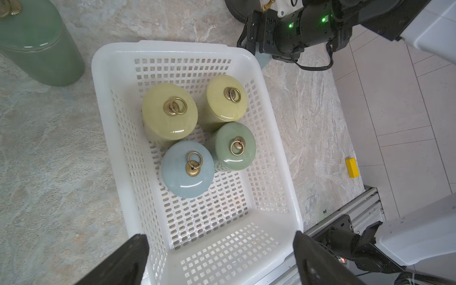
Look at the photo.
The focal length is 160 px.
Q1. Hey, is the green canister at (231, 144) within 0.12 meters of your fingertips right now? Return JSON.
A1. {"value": false}

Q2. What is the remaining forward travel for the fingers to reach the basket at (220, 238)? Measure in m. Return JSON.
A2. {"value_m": 0.14}

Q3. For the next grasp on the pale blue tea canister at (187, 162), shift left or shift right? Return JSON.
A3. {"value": "left"}

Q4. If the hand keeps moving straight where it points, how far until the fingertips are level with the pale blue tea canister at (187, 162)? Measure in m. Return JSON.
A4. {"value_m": 0.13}

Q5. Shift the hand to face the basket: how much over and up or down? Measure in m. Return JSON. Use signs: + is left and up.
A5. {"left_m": 0.00, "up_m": -0.19}

